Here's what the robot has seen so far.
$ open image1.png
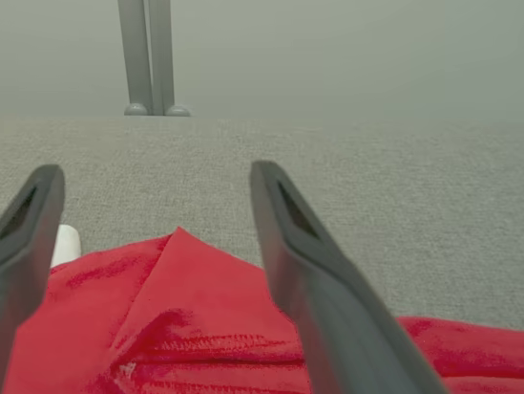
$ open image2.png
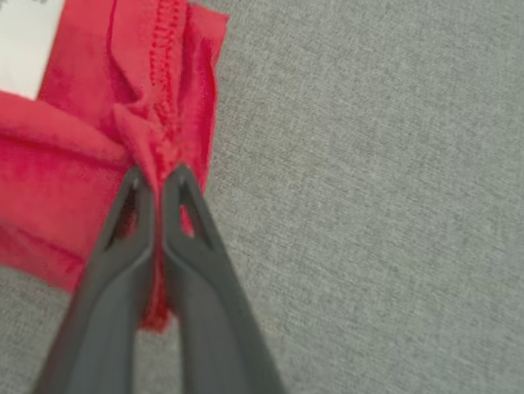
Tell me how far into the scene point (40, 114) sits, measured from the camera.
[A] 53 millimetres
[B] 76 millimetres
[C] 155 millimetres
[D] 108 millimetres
[D] 108 millimetres

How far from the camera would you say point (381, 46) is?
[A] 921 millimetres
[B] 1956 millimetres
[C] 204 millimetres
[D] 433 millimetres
[C] 204 millimetres

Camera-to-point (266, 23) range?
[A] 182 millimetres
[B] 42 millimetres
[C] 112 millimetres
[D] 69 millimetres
[A] 182 millimetres

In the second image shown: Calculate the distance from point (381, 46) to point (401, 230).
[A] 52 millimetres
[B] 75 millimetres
[B] 75 millimetres

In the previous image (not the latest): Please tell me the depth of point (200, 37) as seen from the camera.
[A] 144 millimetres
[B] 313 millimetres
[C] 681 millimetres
[C] 681 millimetres

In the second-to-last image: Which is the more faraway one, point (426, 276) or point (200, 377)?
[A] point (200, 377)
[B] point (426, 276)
[B] point (426, 276)

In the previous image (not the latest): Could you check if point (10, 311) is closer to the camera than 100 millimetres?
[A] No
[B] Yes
[B] Yes

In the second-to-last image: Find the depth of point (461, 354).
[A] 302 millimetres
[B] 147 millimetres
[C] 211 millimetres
[C] 211 millimetres

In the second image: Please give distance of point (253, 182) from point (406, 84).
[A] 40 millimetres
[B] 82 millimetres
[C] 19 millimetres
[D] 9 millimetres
[B] 82 millimetres

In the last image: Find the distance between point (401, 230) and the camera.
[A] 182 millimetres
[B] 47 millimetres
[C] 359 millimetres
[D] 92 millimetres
[A] 182 millimetres

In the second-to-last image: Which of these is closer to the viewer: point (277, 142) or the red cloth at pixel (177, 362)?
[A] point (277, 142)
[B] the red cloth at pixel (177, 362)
[B] the red cloth at pixel (177, 362)

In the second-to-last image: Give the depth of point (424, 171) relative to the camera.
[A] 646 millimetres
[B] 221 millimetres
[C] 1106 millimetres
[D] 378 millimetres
[D] 378 millimetres

